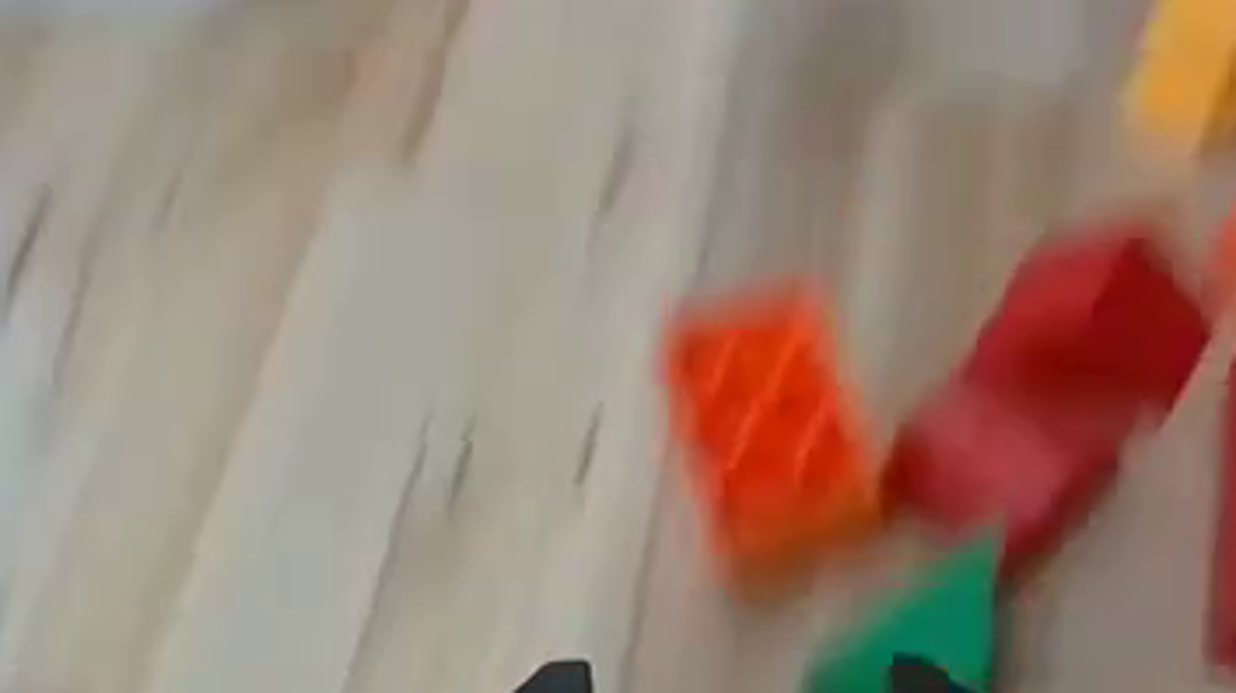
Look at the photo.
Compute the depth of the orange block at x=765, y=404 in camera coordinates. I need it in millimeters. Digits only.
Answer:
209
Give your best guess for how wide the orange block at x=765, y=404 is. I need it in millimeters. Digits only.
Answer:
31
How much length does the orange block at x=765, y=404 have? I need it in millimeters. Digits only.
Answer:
53
